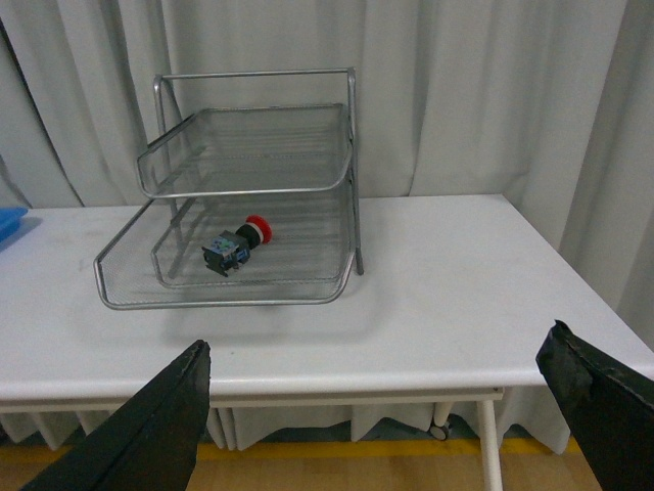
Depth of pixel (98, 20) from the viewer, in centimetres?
62.8

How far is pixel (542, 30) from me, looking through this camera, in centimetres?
65.3

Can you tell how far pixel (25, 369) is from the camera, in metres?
0.454

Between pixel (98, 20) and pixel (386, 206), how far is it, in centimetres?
56.6

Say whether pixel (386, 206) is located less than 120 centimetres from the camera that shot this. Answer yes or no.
yes

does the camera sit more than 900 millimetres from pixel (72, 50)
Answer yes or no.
no

